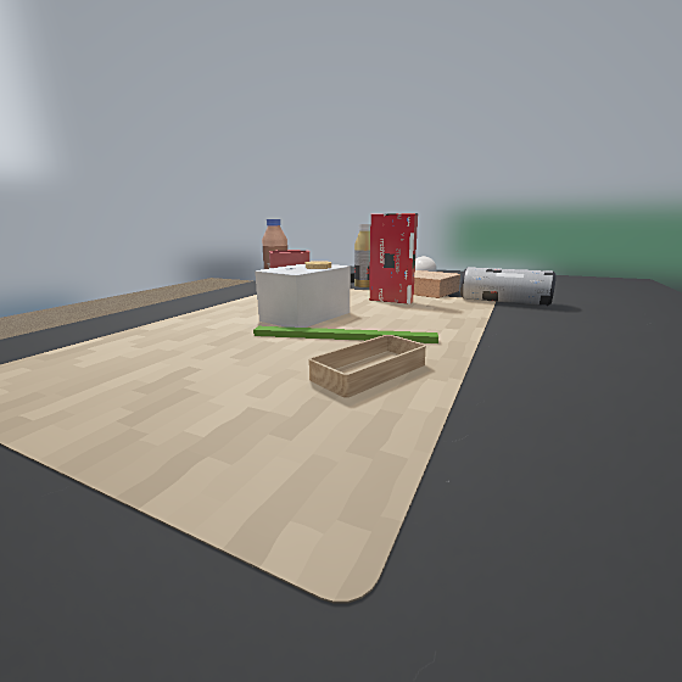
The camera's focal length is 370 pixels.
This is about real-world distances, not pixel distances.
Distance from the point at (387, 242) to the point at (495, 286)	18.1 cm
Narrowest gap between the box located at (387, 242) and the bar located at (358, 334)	18.3 cm
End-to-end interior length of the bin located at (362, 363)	9.8 cm
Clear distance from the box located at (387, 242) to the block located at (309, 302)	8.8 cm
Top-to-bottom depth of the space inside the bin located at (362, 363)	1.7 cm
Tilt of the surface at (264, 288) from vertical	0°
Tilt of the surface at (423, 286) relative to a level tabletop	90°
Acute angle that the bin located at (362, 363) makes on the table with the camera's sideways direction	42°
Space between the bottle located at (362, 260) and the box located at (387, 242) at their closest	11.9 cm
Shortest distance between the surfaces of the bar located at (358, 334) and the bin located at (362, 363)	3.6 cm
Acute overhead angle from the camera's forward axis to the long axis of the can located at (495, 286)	62°
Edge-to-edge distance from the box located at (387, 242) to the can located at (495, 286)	7.8 cm
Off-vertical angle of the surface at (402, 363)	0°
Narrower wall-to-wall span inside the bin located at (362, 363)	4.4 cm
